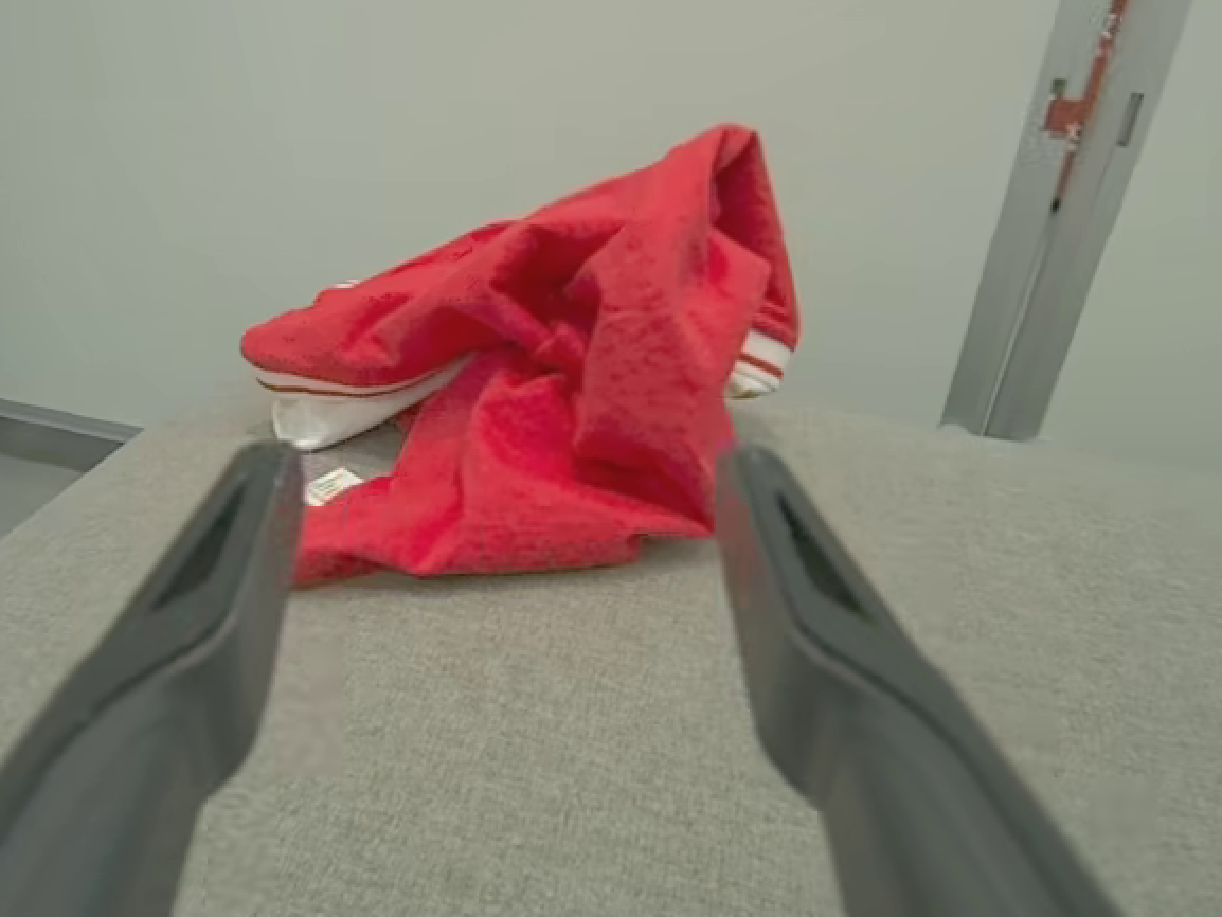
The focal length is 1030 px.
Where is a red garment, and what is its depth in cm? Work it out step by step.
Pixel: (596, 299)
Opposite edges: (484, 227), (597, 565)
Size in pixels = sqrt((597 - 484)**2 + (565 - 227)**2) = 356 px
Real size ~ 12.6 cm
Depth = focal length * real size / size in pixels = 1030 * 12.6 / 356 = 36.5 cm
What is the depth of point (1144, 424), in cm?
76.1
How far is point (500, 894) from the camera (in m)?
0.25
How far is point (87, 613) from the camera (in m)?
0.34
